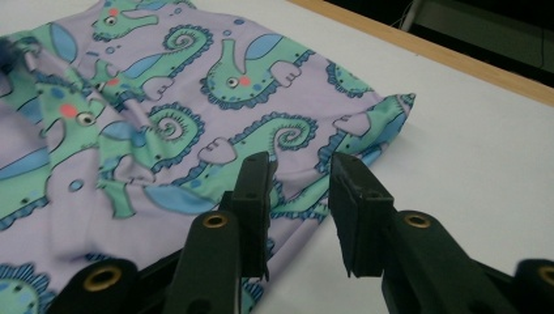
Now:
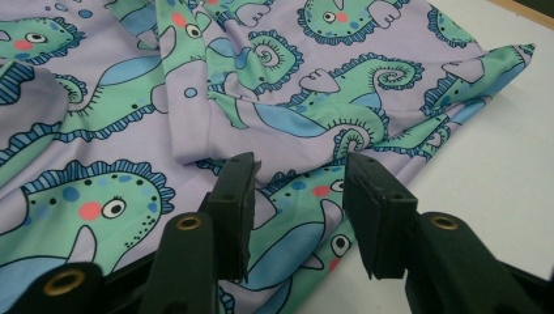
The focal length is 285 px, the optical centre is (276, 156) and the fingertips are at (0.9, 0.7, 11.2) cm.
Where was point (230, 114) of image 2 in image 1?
[118, 201]
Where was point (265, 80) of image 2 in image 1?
[163, 157]
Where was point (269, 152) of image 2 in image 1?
[154, 238]
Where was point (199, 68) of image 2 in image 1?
[88, 158]
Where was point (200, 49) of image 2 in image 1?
[93, 136]
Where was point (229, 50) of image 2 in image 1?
[125, 132]
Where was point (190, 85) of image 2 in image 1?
[76, 177]
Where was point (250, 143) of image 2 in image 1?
[131, 233]
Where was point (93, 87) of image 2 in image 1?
out of view
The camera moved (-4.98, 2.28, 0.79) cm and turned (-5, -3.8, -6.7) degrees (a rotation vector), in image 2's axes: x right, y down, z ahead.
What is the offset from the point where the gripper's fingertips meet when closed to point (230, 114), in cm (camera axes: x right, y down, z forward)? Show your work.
Same point in image 1: (118, 201)
Lens distortion: small
Without the rotation = (118, 201) rotated by (5, 3.8, 6.7) degrees = (140, 158)
Disparity in x = 140 - 230 = -90 px
Pixels from centre = 140 - 276 = -136 px
Depth = (focal length * move right - pixels from centre * move ahead) / disparity = (285 * (-4.98) - (-136) * 0.79) / (-90) = (-1419.3 - (-107.44)) / (-90) = -1311.86 / (-90) = 14.6 cm
Right of the camera = (x - centre x) * depth / focal length = (230 - 276) * 14.6 / 285 = -2.4 cm
Down from the camera = (y - centre y) * depth / focal length = (114 - 156) * 14.6 / 285 = -2.2 cm
From the fingertips = (right, down, depth) - fingertips = (-2.4, -2.2, 14.6) - (0.9, 0.7, 11.2) = (-3.3, -2.9, 3.4) cm
Between the fingers? no
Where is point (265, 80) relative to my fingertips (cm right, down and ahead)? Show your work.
Same point in image 1: (163, 157)
Lens distortion: small
Without the rotation = (163, 157) rotated by (5, 3.8, 6.7) degrees = (186, 121)
Disparity in x = 186 - 265 = -79 px
Pixels from centre = 186 - 276 = -90 px
Depth = (focal length * move right - pixels from centre * move ahead) / disparity = (285 * (-4.98) - (-90) * 0.79) / (-79) = (-1419.3 - (-71.1)) / (-79) = -1348.2 / (-79) = 17.1 cm
Right of the camera = (x - centre x) * depth / focal length = (265 - 276) * 17.1 / 285 = -0.7 cm
Down from the camera = (y - centre y) * depth / focal length = (80 - 156) * 17.1 / 285 = -4.6 cm
From the fingertips = (right, down, depth) - fingertips = (-0.7, -4.6, 17.1) - (0.9, 0.7, 11.2) = (-1.6, -5.3, 5.9) cm
Between the fingers? no
